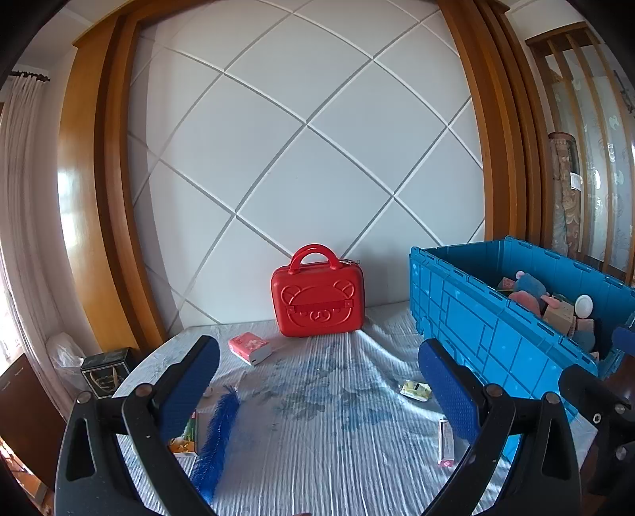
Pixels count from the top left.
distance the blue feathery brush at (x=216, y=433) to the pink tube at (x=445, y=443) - 47.5 centimetres
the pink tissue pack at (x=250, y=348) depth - 69.0 centimetres
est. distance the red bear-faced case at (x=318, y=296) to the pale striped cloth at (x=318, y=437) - 42.1 centimetres
